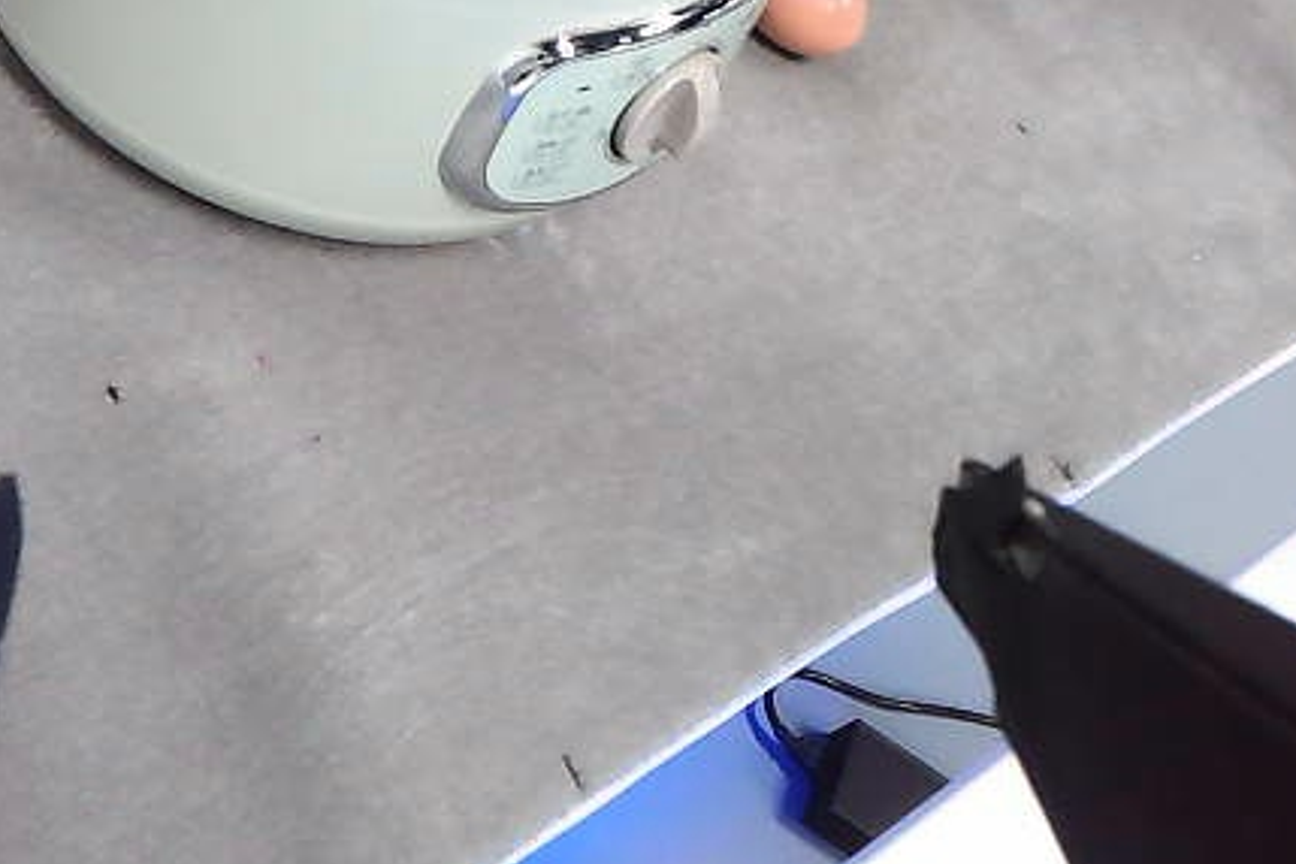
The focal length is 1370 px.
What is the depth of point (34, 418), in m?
0.368
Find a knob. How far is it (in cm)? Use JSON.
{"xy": [678, 107], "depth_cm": 38.3}
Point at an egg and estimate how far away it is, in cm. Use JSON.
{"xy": [817, 7], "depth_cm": 54.2}
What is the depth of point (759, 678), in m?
0.395
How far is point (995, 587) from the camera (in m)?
0.122
